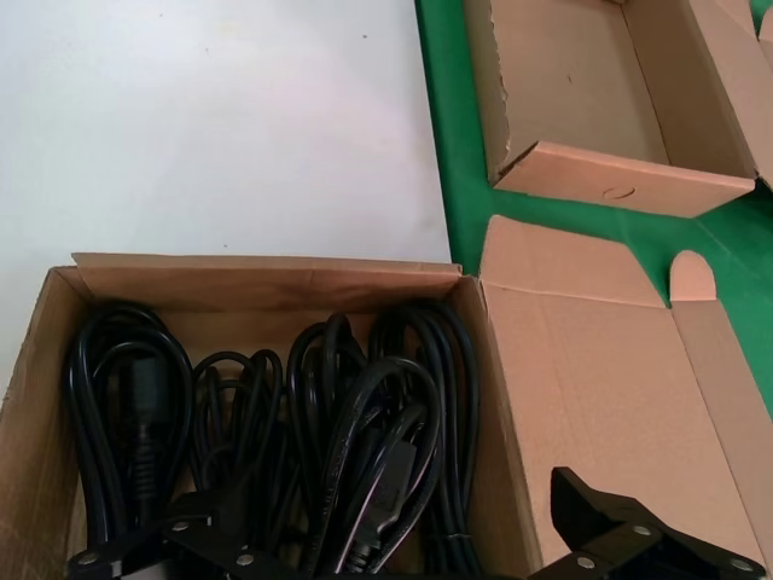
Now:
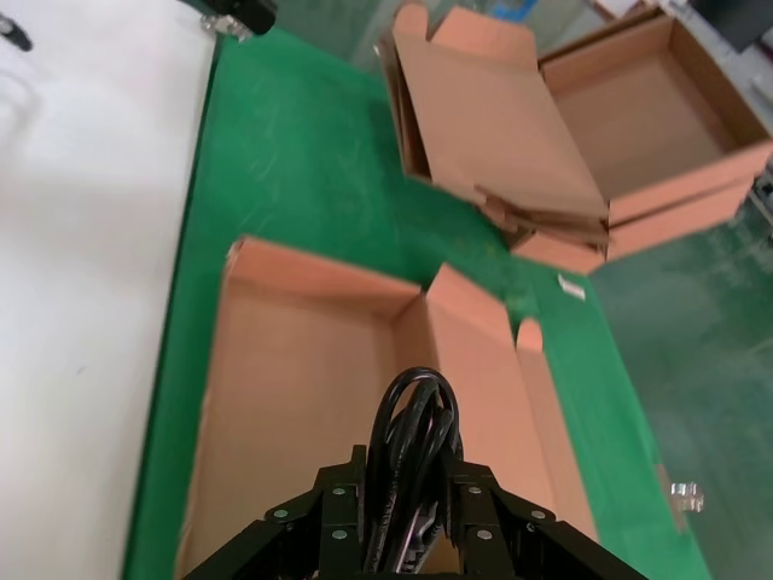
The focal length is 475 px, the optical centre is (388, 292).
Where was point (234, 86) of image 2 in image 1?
out of view
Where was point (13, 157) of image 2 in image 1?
out of view
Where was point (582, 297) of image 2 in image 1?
out of view
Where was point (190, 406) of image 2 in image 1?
[461, 61]
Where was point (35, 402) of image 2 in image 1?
[344, 54]
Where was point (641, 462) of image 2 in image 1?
out of view
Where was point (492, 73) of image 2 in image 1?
out of view
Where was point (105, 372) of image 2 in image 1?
[386, 38]
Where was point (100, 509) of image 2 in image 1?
[413, 129]
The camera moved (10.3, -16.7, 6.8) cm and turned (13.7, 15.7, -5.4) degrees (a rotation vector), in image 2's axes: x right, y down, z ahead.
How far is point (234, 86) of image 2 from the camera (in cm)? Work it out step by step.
Match in image 1: out of view, so can't triangulate
Depth by eye ≈ 54.9 cm
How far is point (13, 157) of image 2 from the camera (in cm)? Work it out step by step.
Match in image 1: out of view, so can't triangulate
Depth by eye ≈ 37.2 cm
